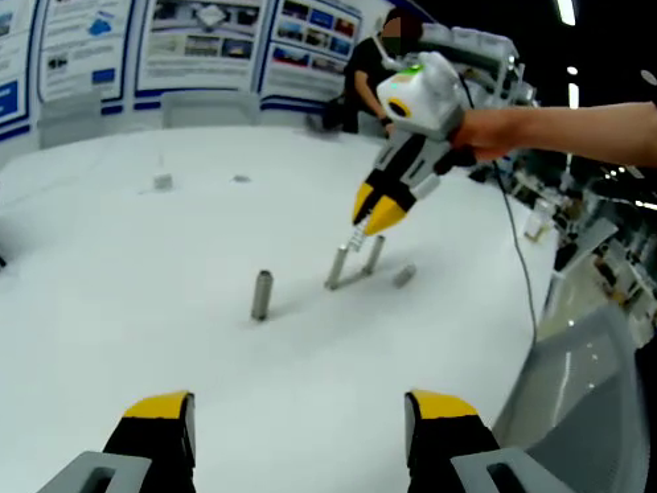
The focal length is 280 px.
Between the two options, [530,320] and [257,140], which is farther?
[257,140]

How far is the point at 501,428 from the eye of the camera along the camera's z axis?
277 mm

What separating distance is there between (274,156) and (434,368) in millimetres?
675

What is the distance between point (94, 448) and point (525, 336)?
0.55 metres

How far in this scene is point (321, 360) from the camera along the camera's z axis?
249 mm

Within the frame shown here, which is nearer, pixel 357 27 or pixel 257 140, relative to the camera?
pixel 257 140

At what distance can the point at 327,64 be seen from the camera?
229.0cm

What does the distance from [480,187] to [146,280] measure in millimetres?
1506

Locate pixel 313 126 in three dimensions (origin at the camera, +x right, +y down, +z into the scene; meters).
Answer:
(-0.051, -0.511, 1.114)

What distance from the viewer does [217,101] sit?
95.3cm

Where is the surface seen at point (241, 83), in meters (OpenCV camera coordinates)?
(-0.664, -1.340, 1.932)

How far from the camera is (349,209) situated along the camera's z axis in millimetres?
558

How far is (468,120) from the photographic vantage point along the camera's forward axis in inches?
9.87

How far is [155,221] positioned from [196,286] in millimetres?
161

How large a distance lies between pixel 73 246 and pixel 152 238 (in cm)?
12.5

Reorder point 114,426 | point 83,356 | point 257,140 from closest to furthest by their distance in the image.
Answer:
point 114,426 → point 83,356 → point 257,140

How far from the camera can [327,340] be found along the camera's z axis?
10.68 inches

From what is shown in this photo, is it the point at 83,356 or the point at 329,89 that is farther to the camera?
the point at 329,89

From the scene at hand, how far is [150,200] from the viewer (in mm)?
409

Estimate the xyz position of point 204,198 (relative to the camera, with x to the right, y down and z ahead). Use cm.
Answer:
(-21.4, -8.6, 45.1)

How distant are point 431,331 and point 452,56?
9.549ft

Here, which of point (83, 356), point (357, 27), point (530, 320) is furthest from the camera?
point (357, 27)

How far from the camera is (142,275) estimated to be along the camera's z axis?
27.0 centimetres
